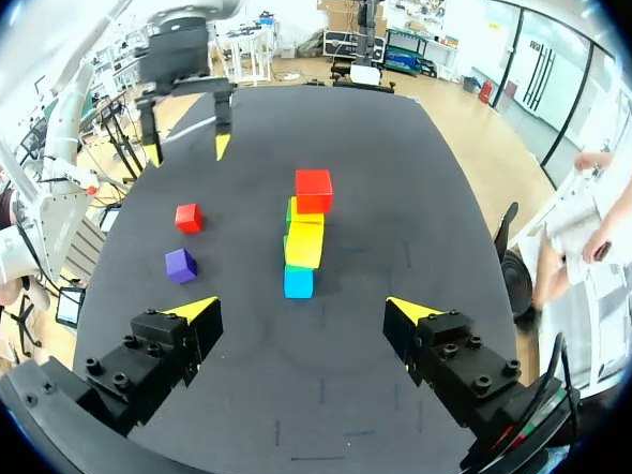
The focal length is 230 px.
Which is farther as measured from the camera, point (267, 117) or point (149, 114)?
point (267, 117)

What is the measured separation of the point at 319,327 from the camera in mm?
240

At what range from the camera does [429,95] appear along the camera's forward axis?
2.45 meters

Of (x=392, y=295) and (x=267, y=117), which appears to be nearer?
(x=392, y=295)

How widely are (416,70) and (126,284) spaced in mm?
4573

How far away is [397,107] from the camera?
52.1 cm

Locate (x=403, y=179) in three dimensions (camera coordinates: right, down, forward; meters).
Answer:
(0.153, -0.099, 0.368)

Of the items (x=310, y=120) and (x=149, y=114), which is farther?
(x=310, y=120)

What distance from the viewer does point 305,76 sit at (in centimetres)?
245.0

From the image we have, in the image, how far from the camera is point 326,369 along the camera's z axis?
215 mm

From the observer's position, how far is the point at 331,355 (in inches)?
8.81

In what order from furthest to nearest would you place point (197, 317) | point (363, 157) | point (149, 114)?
point (363, 157), point (149, 114), point (197, 317)

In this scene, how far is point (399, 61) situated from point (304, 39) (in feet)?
5.61

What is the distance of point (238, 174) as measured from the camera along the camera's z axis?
35.6cm

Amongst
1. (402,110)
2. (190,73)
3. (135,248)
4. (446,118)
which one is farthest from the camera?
(446,118)

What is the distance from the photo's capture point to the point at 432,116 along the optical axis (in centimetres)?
208.2

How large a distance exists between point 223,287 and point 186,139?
1.185 ft

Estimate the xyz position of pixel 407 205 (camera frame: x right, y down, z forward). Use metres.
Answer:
(0.146, -0.049, 0.338)

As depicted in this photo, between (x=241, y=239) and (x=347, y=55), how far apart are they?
11.897ft

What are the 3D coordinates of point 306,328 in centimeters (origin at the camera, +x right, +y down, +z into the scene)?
(-1.0, 10.3, 23.9)

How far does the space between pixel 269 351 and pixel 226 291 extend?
0.290 feet

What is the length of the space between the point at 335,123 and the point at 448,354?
485 millimetres

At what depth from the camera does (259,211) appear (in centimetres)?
31.8
